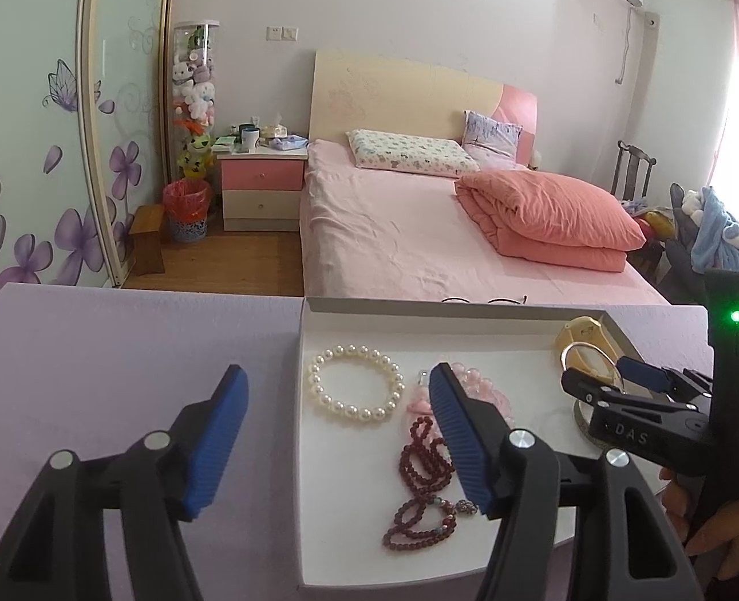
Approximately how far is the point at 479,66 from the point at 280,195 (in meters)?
1.490

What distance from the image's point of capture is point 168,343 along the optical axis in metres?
0.247

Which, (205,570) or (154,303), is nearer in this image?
(205,570)

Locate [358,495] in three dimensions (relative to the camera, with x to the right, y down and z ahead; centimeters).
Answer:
(-0.5, 11.4, 18.4)

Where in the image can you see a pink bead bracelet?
(480,388)

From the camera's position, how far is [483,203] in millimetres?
1300

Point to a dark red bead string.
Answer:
(418, 488)

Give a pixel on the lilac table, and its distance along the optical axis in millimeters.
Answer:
(112, 370), 213 millimeters

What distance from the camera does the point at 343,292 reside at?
847mm

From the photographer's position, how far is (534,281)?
3.411ft

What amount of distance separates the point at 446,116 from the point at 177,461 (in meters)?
2.202

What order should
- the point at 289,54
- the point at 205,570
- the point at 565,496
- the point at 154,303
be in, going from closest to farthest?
the point at 565,496 < the point at 205,570 < the point at 154,303 < the point at 289,54

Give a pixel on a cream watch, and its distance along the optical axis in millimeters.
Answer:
(583, 338), 305 millimeters

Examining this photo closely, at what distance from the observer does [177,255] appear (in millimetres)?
1555

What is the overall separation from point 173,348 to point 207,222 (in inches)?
67.28

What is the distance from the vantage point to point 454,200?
4.796 feet

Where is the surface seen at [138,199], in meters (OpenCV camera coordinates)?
(-1.163, -0.509, 1.452)

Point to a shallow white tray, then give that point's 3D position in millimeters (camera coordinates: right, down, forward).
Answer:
(336, 557), at (-14, 138, 151)

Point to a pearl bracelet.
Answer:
[356, 384]

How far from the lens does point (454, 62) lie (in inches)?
68.69

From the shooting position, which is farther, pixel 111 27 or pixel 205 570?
pixel 111 27

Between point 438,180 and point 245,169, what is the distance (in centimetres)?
96.9

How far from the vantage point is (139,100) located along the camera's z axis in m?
1.243
